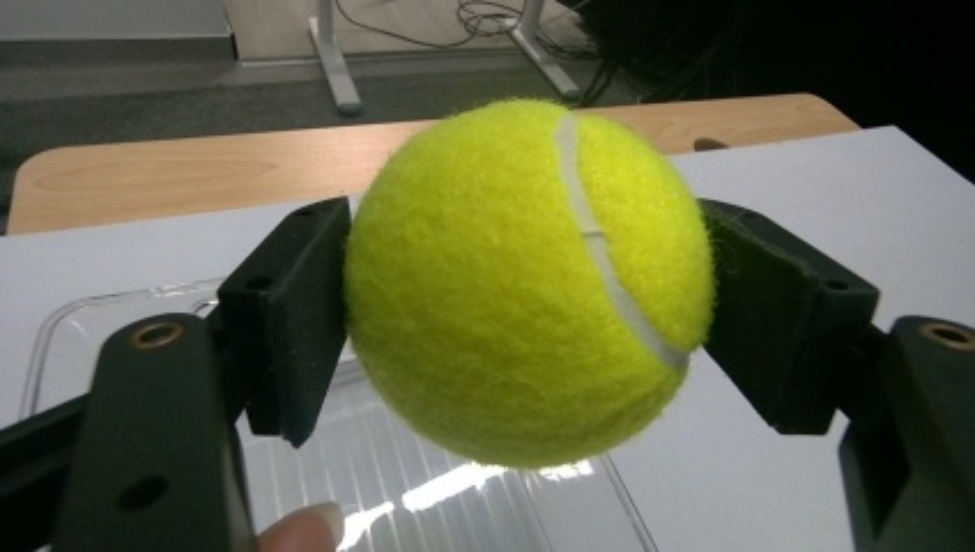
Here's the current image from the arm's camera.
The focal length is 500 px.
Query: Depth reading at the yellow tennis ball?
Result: 6.1 centimetres.
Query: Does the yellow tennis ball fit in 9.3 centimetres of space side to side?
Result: Yes.
